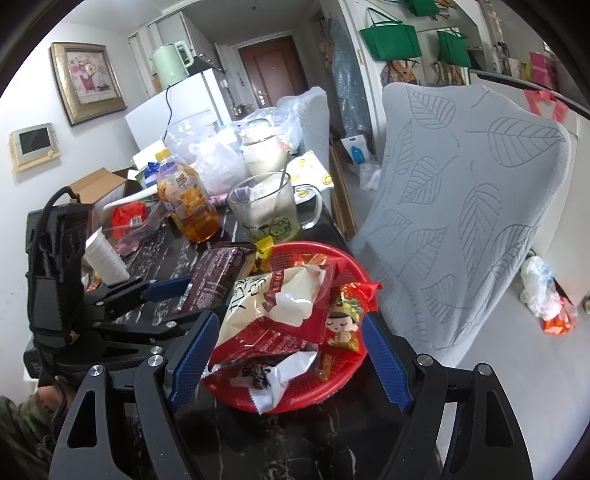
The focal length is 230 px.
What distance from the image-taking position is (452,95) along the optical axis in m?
0.278

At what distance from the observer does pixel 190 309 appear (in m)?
0.173

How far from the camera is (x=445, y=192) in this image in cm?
33.0

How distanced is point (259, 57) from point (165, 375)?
4.074 meters

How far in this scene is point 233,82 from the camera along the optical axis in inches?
101.90

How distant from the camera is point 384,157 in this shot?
19.28 inches

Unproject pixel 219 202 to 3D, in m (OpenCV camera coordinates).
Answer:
(-0.169, -0.120, 0.518)

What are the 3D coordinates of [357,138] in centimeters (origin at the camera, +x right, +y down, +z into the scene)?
(59.5, -101.2, 178.3)

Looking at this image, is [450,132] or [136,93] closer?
[450,132]

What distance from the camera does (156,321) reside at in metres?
0.304

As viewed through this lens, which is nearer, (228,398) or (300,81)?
(228,398)

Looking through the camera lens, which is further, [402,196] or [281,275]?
[402,196]

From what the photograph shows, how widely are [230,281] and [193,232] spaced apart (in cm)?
27.6

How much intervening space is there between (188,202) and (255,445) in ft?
1.261

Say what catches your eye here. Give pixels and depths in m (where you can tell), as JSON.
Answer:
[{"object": "glass mug", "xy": [269, 211]}, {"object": "orange drink bottle", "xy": [184, 199], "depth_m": 0.373}, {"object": "brown snack packet", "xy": [216, 277], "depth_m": 0.183}, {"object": "red plastic basket", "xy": [343, 380], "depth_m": 0.133}, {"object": "grey leaf-pattern chair", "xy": [468, 207], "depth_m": 0.283}]

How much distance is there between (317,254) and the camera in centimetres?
22.2

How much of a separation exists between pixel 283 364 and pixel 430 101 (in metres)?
0.513

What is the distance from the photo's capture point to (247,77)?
2.803m
